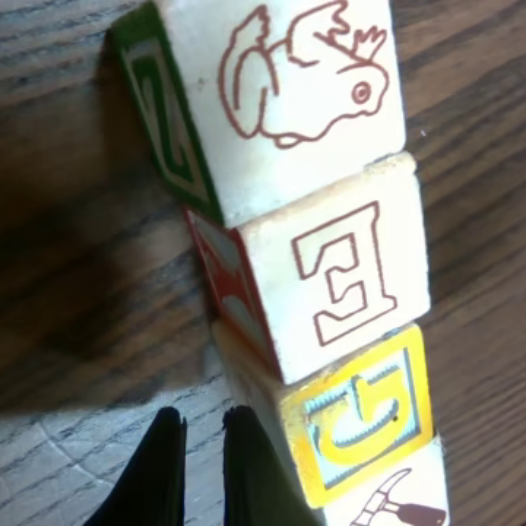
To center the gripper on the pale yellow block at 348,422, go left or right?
right
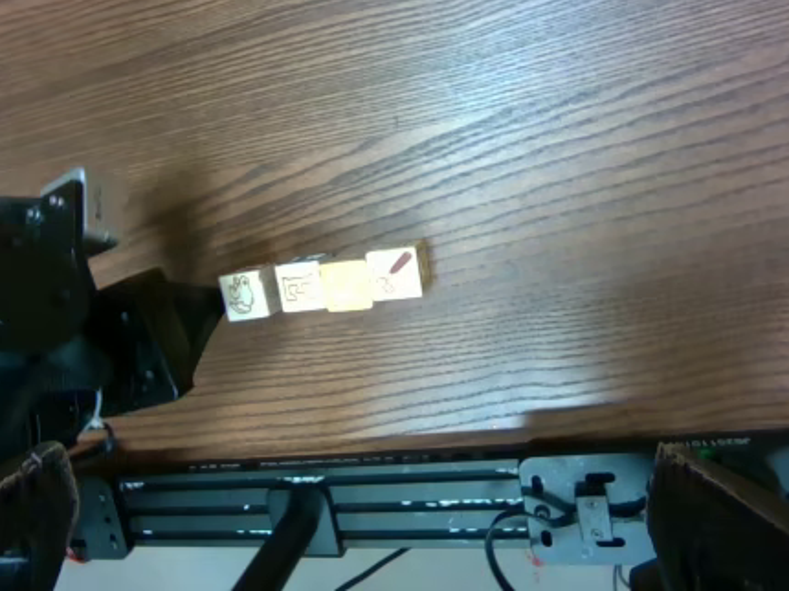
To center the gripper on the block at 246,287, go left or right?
left
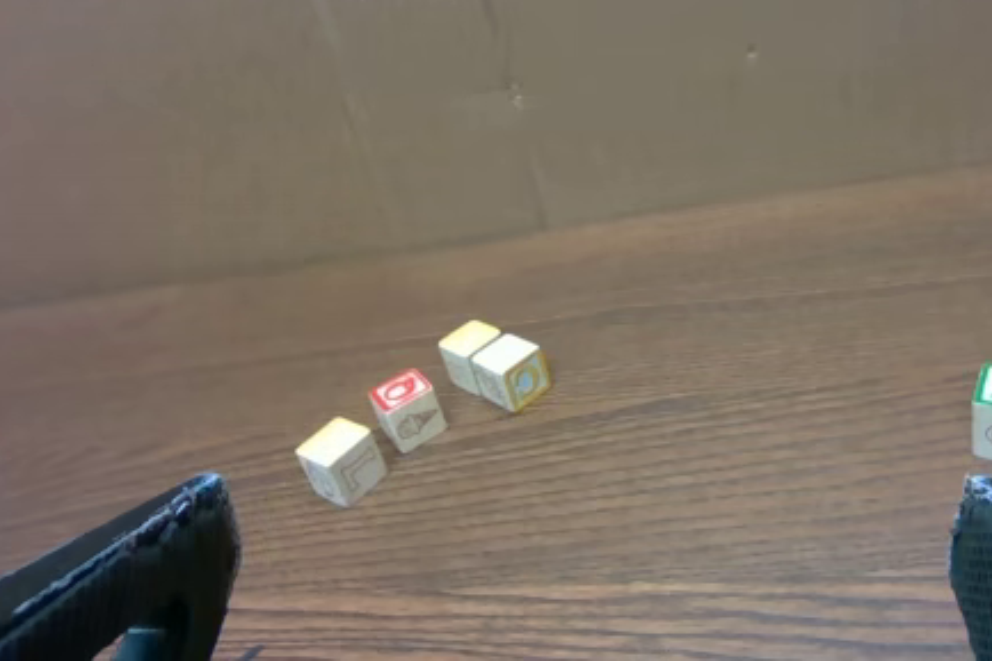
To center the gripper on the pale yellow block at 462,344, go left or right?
left
